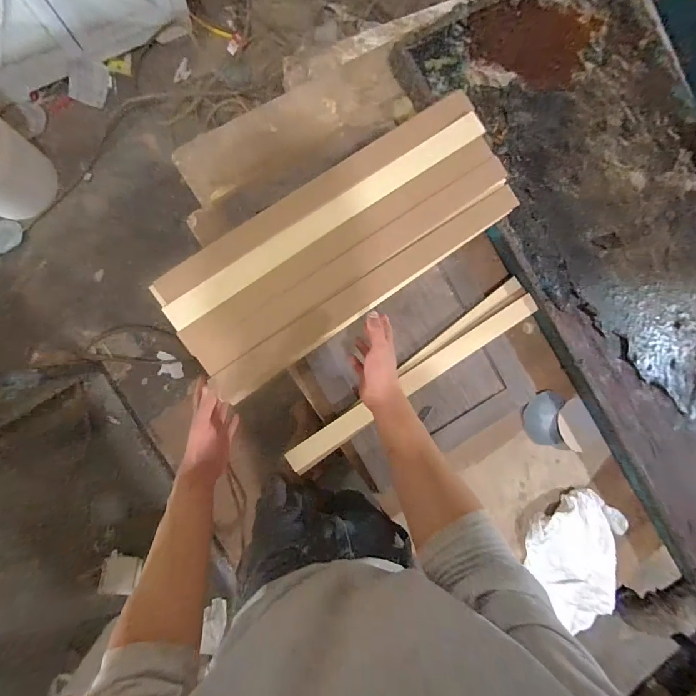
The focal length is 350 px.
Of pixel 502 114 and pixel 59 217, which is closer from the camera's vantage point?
pixel 502 114

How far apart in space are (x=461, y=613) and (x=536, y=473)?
55.9 centimetres

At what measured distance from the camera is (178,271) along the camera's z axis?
518mm

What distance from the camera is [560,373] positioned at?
76.3 centimetres

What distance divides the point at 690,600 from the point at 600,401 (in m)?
0.47

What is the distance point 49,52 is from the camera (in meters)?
1.02

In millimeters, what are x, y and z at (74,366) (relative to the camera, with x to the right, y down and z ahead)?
(-1006, 63, 1296)

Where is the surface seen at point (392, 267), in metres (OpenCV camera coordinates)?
(0.073, -0.137, 0.582)

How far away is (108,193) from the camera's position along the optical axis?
3.853 feet

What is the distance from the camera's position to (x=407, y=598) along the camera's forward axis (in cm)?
36.1

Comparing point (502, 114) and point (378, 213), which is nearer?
point (378, 213)

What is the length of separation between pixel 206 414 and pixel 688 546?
1.03 m

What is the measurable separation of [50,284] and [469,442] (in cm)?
144.6

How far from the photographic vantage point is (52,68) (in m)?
1.06

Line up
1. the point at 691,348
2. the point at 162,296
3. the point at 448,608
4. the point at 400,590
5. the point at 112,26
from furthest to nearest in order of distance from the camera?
the point at 112,26 > the point at 691,348 > the point at 162,296 > the point at 400,590 > the point at 448,608

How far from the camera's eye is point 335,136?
68.4cm

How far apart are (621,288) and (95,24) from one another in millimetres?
1638

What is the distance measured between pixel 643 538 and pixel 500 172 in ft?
2.74

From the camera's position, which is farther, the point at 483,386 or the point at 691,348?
the point at 691,348

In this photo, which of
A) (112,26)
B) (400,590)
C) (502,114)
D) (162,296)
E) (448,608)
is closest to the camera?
(448,608)

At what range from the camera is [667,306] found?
811mm

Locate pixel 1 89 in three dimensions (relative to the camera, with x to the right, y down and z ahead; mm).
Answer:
(-1083, -810, 1047)

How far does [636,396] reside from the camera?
801 millimetres
